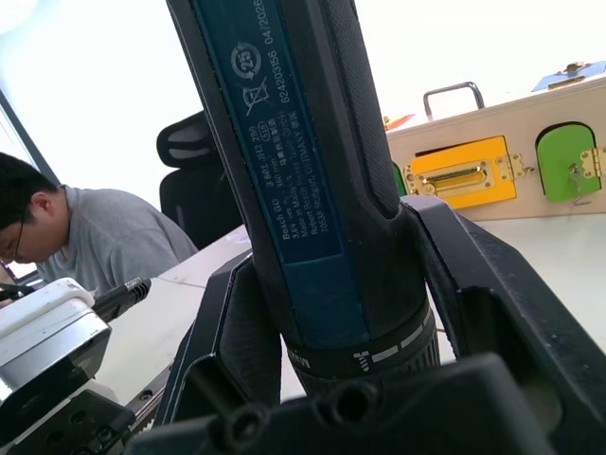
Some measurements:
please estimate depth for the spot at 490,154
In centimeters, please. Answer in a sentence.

Seen from the camera, the spot at 490,154 lies at a depth of 36.9 centimeters.

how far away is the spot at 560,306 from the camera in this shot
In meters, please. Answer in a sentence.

Looking through the camera, the spot at 560,306 is about 0.062 meters away.

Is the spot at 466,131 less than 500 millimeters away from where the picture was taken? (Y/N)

Y

